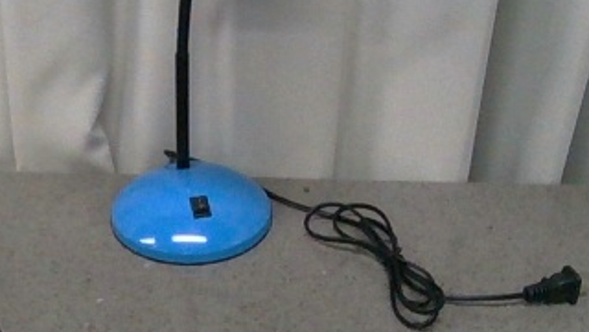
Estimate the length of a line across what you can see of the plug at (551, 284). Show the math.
Physical span ≈ 3.6 cm
Edges: (531, 284), (580, 284)
Span in the image = 580 - 531 = 49 px
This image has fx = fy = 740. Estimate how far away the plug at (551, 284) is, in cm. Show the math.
Depth = focal length * physical span / span in the image = 740 * 3.6 / 49 = 54.4 cm
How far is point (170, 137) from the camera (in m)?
0.693
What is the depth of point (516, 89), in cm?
67.1
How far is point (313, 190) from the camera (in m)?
0.682
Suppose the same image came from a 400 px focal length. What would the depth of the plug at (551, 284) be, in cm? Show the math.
Depth = focal length * physical span / span in the image = 400 * 3.6 / 49 = 29.4 cm
